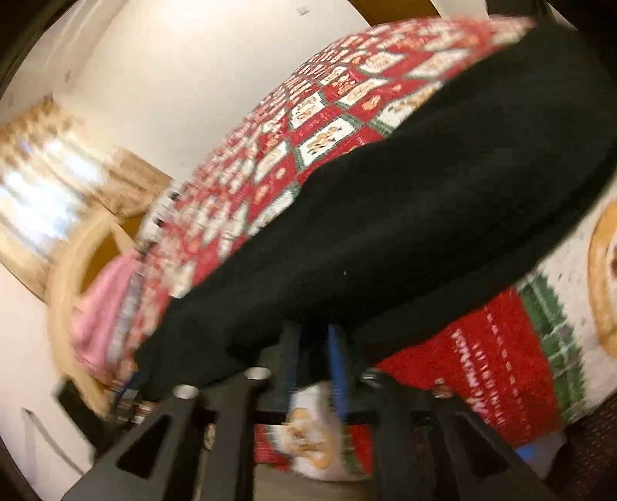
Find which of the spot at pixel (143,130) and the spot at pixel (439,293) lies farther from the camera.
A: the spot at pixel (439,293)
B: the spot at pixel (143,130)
B
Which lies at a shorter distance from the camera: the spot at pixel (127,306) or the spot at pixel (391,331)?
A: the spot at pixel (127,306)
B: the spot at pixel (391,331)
B
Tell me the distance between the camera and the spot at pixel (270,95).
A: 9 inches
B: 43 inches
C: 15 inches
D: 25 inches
B
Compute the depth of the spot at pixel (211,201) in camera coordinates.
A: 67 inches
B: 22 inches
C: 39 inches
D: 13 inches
B
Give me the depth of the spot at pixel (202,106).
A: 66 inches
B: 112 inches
A
